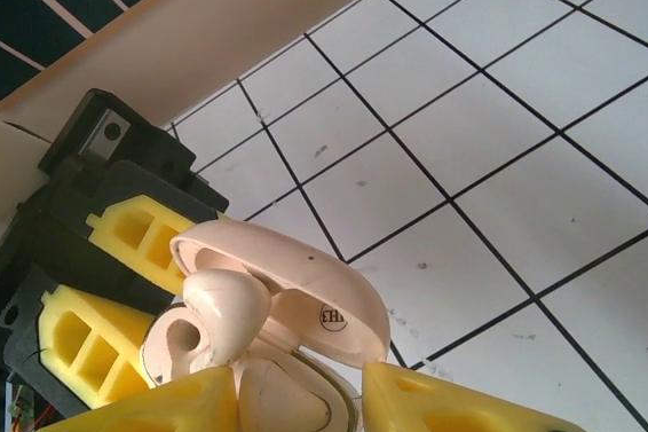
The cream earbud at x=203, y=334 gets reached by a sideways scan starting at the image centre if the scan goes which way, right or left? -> Left
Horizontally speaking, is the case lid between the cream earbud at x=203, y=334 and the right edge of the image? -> Yes
